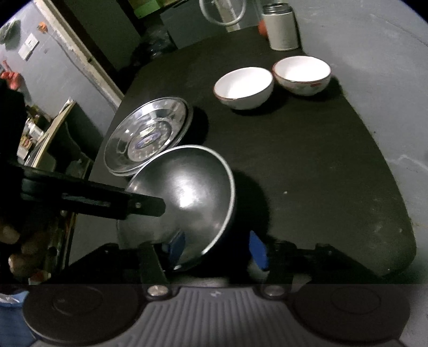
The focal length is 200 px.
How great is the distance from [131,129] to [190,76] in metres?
0.19

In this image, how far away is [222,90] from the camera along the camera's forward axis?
27.4 centimetres

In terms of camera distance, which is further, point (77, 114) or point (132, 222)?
point (77, 114)

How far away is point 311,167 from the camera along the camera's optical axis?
0.639 ft

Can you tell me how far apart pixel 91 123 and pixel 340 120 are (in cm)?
132.9

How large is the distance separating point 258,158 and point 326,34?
0.23 metres

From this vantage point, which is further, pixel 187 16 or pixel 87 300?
pixel 187 16

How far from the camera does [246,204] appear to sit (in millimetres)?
201

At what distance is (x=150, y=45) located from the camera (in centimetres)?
143.1

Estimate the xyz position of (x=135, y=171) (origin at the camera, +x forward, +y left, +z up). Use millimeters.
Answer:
(253, 112, 17)

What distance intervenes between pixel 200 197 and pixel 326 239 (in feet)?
0.41

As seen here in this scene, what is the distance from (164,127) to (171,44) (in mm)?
1672

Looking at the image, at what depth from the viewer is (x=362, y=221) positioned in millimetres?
148

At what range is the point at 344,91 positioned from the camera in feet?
0.74

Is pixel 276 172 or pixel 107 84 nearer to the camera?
pixel 276 172

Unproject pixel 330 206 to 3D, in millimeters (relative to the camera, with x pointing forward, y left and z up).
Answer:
(168, -109, -21)

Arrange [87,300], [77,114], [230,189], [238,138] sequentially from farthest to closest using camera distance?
1. [77,114]
2. [238,138]
3. [230,189]
4. [87,300]

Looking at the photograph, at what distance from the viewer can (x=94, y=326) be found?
3.3cm

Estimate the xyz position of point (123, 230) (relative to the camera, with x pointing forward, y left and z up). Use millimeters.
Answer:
(162, 85, -42)

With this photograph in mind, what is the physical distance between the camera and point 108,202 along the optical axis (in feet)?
0.41

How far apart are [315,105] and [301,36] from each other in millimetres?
210

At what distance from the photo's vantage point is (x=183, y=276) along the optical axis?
18.2 centimetres

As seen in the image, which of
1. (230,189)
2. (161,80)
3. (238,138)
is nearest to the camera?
(230,189)
